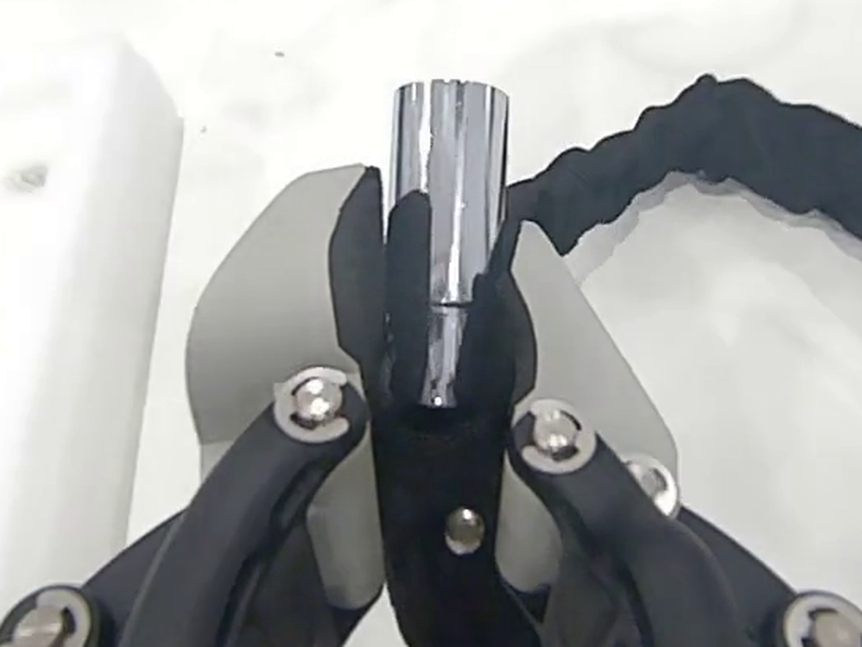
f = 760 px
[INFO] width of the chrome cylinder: 1.6 cm.
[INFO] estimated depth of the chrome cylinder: 11.4 cm.
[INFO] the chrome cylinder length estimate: 4.9 cm.
